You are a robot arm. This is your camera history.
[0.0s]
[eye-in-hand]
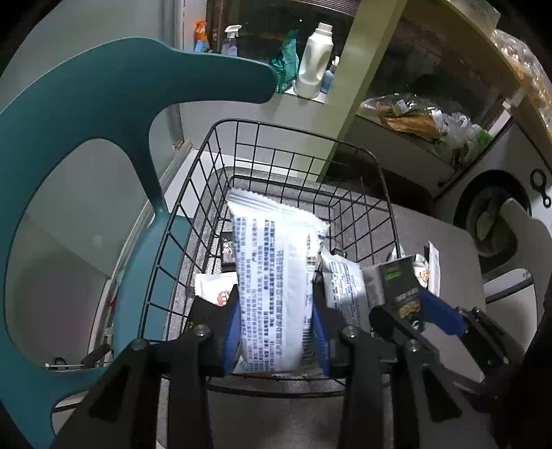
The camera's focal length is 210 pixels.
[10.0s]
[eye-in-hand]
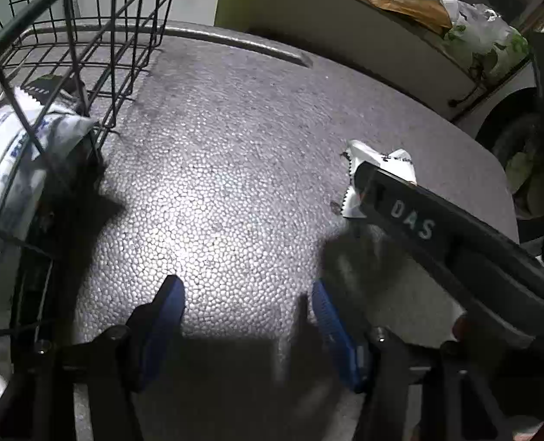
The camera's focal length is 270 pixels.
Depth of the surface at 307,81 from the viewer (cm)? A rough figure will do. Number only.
20
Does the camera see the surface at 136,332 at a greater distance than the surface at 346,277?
No
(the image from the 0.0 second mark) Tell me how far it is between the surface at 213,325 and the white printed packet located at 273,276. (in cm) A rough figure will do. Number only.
4
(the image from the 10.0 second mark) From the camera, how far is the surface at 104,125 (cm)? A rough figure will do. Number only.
13
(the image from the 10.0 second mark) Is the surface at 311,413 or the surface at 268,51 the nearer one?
surface at 311,413
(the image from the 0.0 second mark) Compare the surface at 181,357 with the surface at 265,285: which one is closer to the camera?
surface at 181,357
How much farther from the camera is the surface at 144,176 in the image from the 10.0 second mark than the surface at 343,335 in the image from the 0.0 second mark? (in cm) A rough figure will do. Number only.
6
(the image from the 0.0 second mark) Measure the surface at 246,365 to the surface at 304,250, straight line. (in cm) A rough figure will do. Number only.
7
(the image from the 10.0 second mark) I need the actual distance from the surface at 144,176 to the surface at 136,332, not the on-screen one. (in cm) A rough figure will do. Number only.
9
